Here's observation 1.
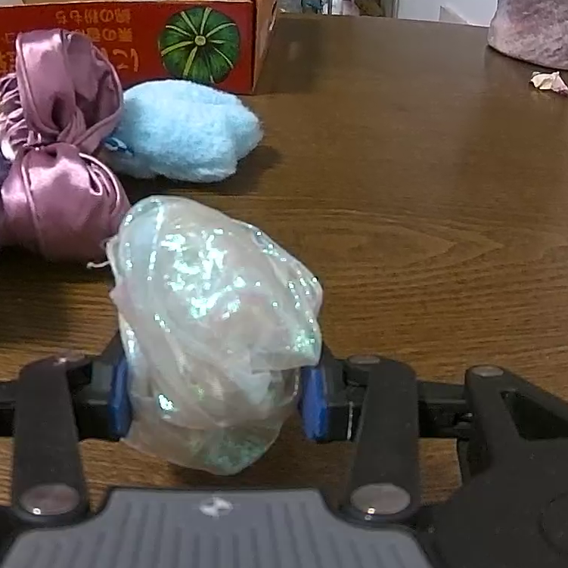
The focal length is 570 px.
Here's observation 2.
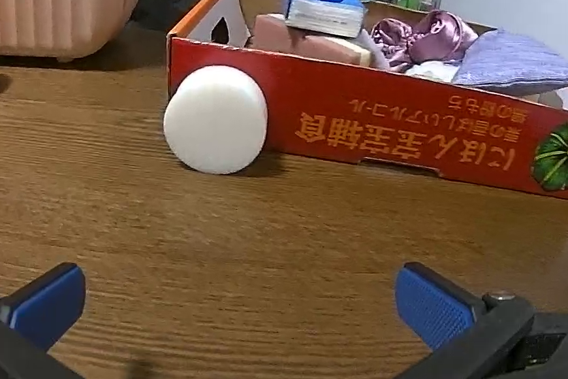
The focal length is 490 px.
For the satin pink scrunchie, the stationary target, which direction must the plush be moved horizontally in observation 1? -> left
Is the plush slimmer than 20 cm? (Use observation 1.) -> yes
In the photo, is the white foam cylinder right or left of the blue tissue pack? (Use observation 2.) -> left
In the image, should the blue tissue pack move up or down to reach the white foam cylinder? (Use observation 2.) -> down
